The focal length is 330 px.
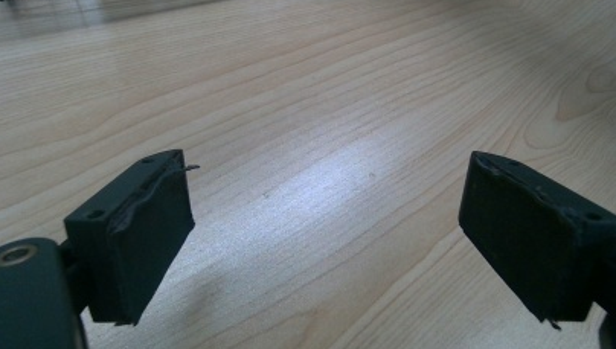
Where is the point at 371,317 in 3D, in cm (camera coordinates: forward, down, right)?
(13.4, 5.8, 2.6)

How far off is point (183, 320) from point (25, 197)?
0.08 metres

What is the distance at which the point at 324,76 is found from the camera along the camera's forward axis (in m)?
0.20

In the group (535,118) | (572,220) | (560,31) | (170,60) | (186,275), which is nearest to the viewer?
(572,220)

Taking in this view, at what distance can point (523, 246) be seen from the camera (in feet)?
0.26

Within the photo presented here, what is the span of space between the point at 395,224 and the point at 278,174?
0.200 feet

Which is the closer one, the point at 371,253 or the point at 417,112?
the point at 371,253

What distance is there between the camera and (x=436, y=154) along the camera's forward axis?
0.19 metres

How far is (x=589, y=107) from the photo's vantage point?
9.45 inches

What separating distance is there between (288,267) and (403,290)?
50 millimetres

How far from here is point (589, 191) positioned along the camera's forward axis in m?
0.20

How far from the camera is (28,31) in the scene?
0.575ft

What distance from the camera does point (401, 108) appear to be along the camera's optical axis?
201 millimetres

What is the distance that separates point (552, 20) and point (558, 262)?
0.33m

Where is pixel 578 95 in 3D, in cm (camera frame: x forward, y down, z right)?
(24.6, -5.9, 20.1)

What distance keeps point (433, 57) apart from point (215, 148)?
16.9 cm

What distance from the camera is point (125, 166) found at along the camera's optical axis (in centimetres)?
14.7

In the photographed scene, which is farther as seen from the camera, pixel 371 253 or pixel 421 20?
pixel 421 20

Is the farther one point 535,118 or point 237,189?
point 535,118

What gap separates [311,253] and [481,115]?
0.15 metres

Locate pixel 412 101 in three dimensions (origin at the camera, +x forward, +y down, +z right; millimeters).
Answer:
(206, -46, 65)

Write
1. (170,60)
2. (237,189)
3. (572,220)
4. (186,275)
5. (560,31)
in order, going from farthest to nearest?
(560,31)
(170,60)
(237,189)
(186,275)
(572,220)

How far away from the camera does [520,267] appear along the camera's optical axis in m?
0.08
